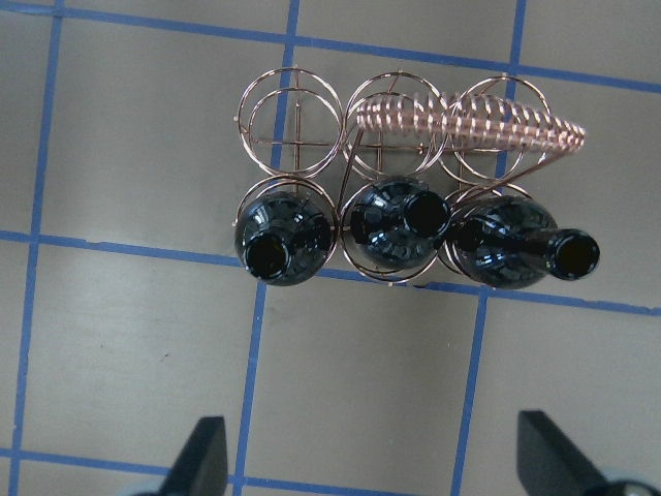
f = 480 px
Guess how far the spot at pixel <640, 319> is from the lens.
52.1 centimetres
From the camera's point of view, is the spot at pixel <534, 431> or the spot at pixel <462, 53> farther away?
The spot at pixel <462, 53>
From this vantage point, how far off is the spot at pixel <517, 159>?
50.1 centimetres
What's the distance from my viewpoint to the spot at pixel <247, 297>?
51.3 centimetres
What is the depth value of the spot at pixel <336, 187>?
50.7 centimetres
From where this photo was taken, how far away is the spot at pixel <617, 362>?
52.2 centimetres
Based on this photo, what's the distance between the spot at pixel <462, 53> and the spot at pixel <517, 159>?
12.7 centimetres
